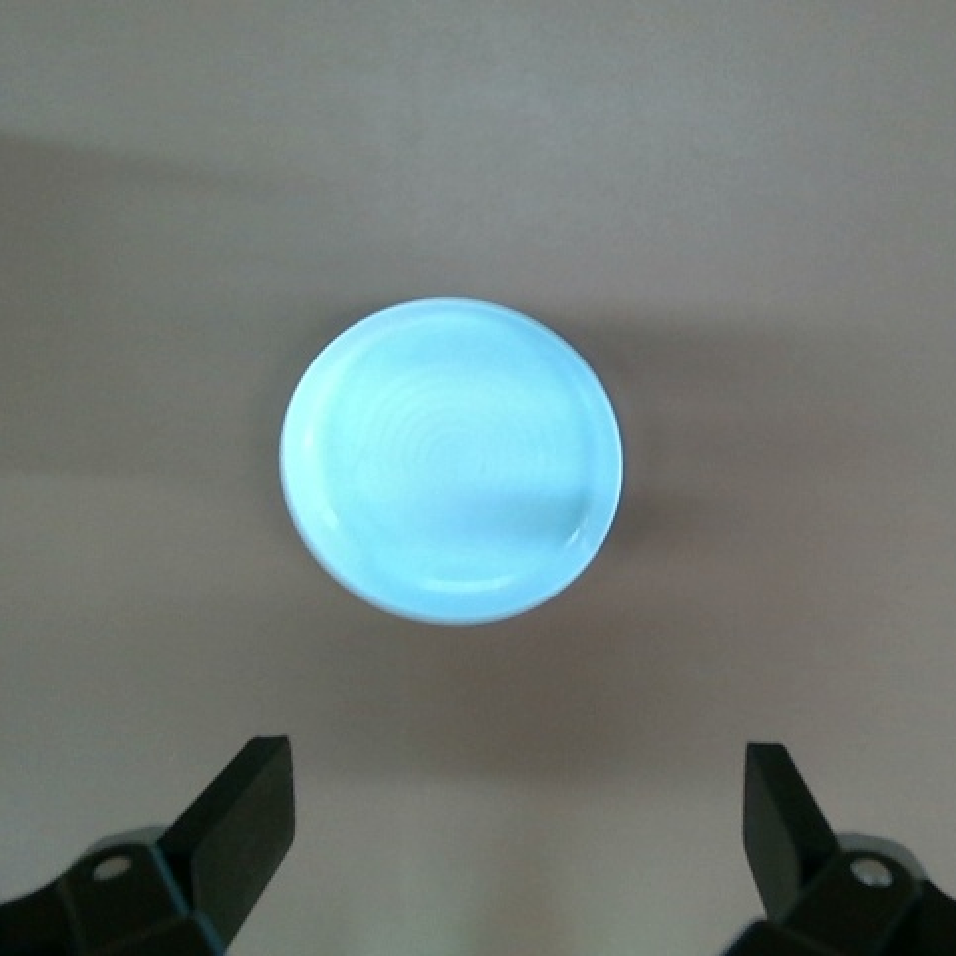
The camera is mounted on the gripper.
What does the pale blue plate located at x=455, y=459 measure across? 18.8 cm
